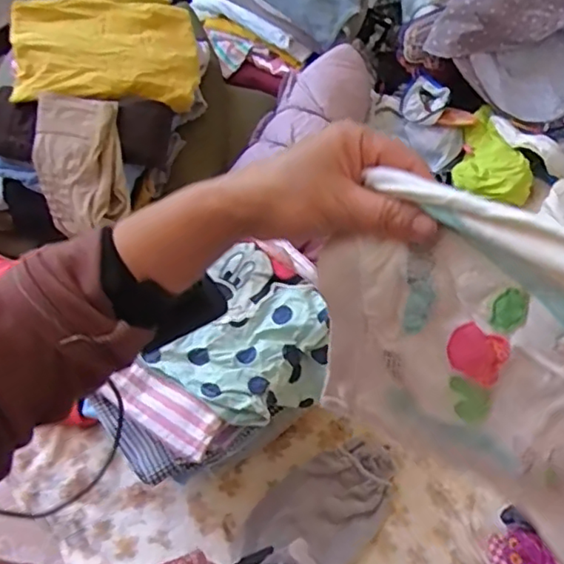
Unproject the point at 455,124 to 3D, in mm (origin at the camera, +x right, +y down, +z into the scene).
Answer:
(335, -304, 1131)

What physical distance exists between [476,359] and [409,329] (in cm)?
4.5

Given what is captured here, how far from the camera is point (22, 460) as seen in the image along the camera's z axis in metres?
0.865

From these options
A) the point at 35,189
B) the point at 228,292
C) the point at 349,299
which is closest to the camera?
the point at 349,299

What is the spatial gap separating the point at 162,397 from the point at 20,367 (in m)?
0.383

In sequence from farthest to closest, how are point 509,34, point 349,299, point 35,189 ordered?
point 509,34 > point 35,189 > point 349,299

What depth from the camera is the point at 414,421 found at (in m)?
0.458

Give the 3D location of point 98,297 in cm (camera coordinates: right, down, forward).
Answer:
(-11.0, 0.9, 35.6)

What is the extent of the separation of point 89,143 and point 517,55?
2.789ft

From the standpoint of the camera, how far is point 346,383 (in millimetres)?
473

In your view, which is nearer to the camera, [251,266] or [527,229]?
[527,229]

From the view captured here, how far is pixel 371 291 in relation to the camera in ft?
1.216

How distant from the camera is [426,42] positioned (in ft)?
3.662

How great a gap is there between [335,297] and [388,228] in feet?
0.219

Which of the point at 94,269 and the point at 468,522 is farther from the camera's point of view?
the point at 468,522

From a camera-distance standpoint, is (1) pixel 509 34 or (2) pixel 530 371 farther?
(1) pixel 509 34

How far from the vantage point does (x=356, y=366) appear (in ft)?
1.464

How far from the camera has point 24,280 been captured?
354 millimetres

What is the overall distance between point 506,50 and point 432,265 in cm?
98.0

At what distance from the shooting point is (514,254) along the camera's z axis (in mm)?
313

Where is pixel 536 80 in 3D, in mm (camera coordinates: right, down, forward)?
(512, -406, 1175)

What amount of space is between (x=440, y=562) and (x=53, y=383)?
647mm

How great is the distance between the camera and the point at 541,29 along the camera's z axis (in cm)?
114.3
